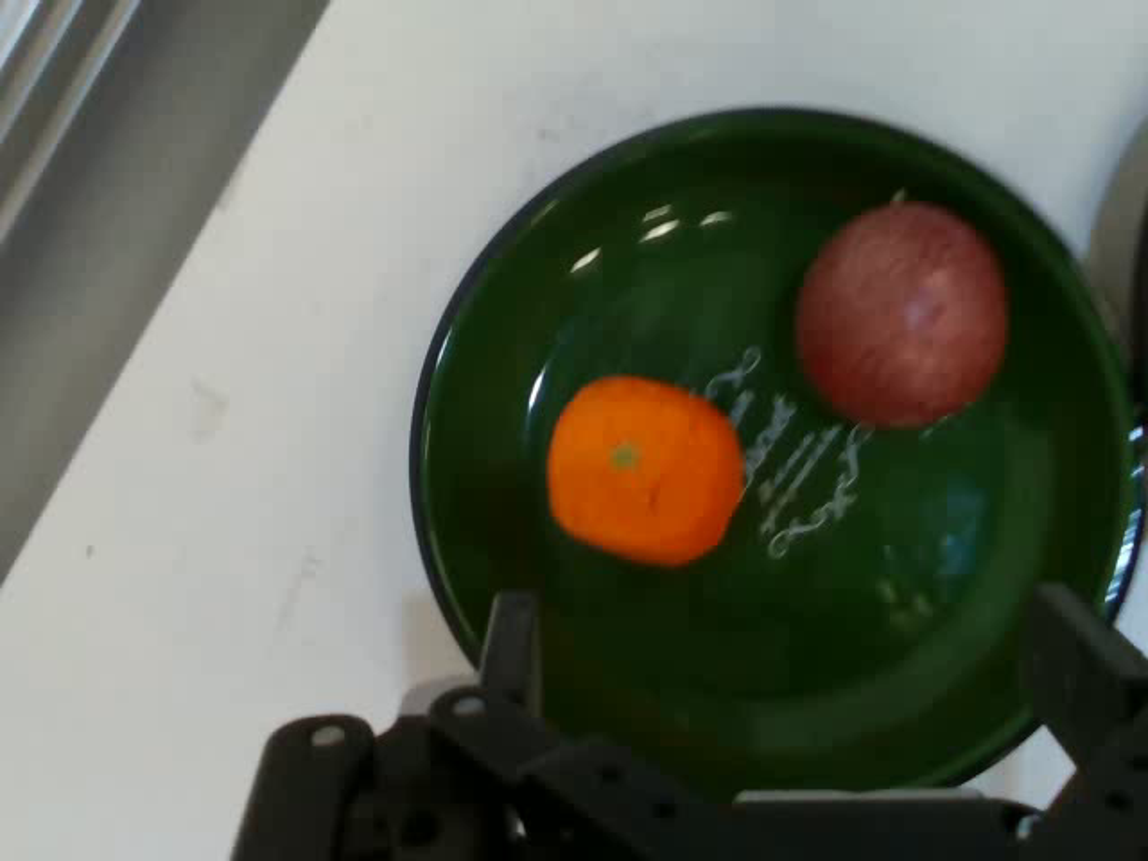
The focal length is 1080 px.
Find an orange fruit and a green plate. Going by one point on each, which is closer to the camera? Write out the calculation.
Orange fruit: pixel (644, 472), depth ≈ 32.2 cm
Green plate: pixel (483, 537), depth ≈ 36.8 cm
Compare the depths: 32.2 < 36.8
Closer to the camera: orange fruit
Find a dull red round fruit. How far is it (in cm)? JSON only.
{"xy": [901, 311], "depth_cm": 30.3}
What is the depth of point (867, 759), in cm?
33.1
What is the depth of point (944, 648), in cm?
33.9
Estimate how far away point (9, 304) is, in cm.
44.2
